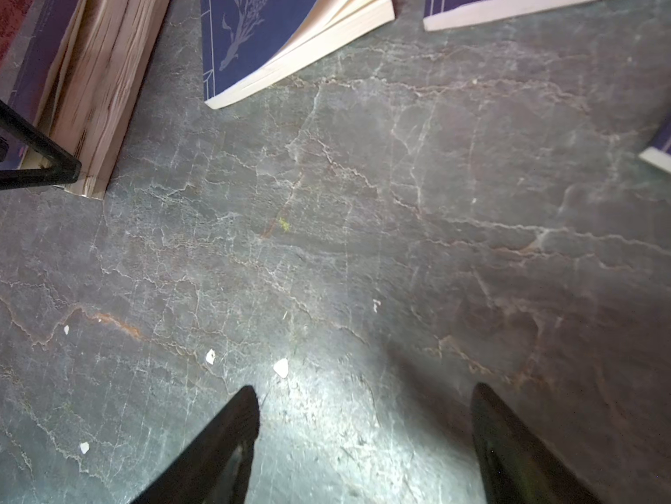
### Tell me the horizontal and vertical moves to align the end effector with the book @ [272, 23]. Reply in plain English.
For a straight-on approach to the book @ [272, 23], shift the end effector 5.6 cm left and 11.7 cm up.

### what depth is the book @ [272, 23] at
Reply in plain English.
The book @ [272, 23] is at a depth of 17.7 cm.

